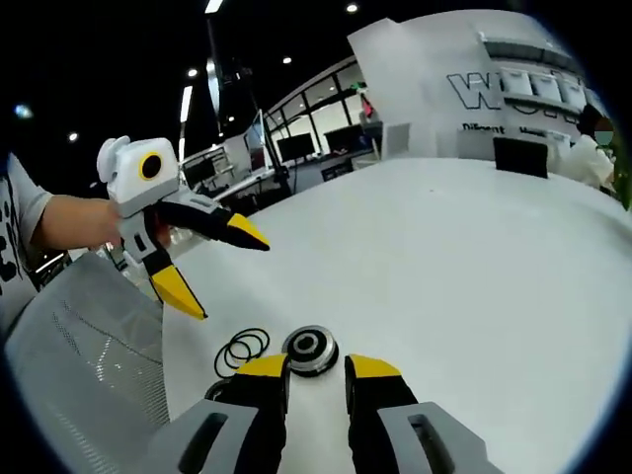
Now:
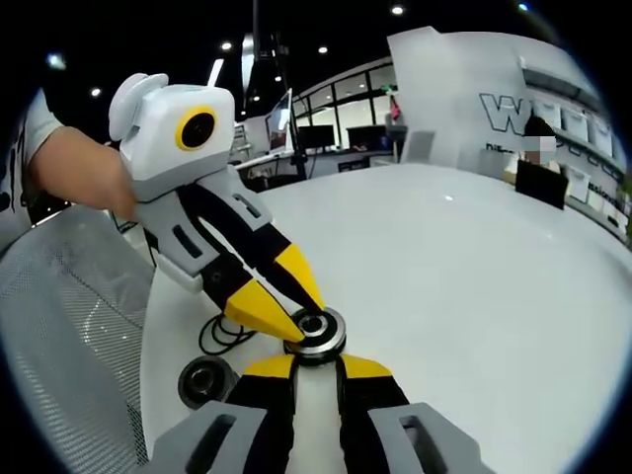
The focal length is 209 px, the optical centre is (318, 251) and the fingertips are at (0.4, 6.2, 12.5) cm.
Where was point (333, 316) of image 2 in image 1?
[323, 330]
